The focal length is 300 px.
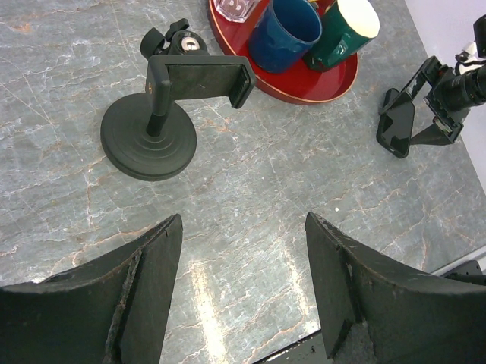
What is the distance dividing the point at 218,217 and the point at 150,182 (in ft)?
0.309

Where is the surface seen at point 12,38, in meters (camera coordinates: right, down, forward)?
(-0.261, -0.161, 0.328)

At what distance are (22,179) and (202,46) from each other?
0.229 m

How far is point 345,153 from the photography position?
0.511 m

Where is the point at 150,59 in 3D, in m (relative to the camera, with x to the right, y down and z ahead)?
(-0.061, -0.078, 0.186)

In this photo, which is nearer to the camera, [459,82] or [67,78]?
[67,78]

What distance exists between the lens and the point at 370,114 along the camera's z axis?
22.57 inches

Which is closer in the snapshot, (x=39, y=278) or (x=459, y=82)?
(x=39, y=278)

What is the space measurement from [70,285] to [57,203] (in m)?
0.287

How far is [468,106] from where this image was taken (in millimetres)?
479

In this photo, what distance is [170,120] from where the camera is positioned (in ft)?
1.205

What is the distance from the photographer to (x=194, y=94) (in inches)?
8.55

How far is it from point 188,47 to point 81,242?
223 mm

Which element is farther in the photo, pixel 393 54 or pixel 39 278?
pixel 393 54

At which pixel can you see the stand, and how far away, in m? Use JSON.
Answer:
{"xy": [137, 148], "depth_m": 0.339}

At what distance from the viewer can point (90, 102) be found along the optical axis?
0.346m

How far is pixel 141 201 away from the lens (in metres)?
0.341

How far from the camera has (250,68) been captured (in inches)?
8.46
